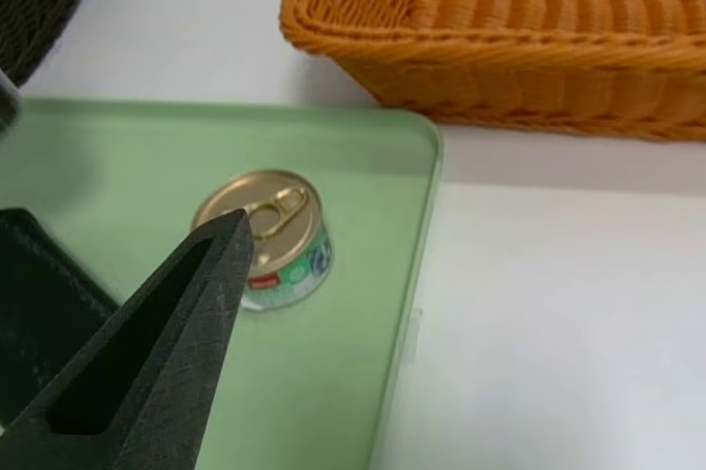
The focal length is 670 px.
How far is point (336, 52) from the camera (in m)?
0.330
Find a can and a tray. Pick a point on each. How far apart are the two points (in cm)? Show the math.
Can: at (274, 194), depth ≈ 34.0 cm
Tray: at (109, 165), depth ≈ 41.6 cm
Gap in the image plane ≈ 12.6 cm
Depth gap = 41.6 - 34.0 = 7.6 cm
Distance = sqrt(gap in the image plane^2 + depth gap^2) = sqrt(12.6^2 + 7.6^2) = 14.7 cm
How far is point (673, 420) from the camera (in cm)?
29.2
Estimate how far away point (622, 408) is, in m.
0.297
